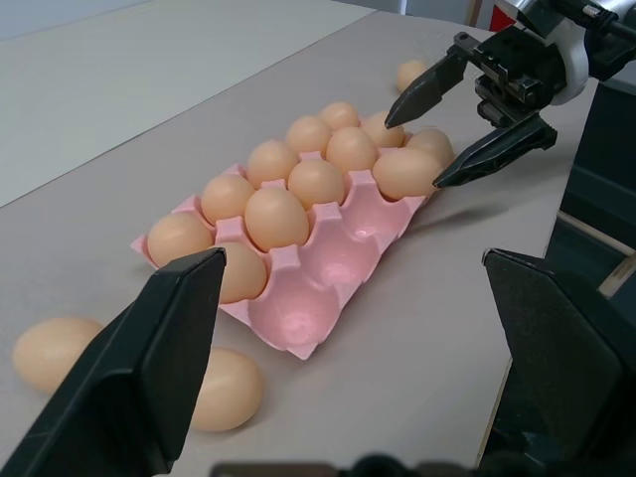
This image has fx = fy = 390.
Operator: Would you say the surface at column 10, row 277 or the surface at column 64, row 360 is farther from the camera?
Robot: surface at column 10, row 277
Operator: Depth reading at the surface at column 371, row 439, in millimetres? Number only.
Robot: 186
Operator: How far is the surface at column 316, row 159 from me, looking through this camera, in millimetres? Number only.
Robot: 271
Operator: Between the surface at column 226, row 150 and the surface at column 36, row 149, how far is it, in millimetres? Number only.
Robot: 171
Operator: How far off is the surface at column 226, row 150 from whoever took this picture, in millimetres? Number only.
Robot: 361
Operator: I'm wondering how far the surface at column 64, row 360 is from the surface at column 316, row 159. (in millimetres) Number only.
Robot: 186
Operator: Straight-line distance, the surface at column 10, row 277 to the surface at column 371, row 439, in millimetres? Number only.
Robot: 243
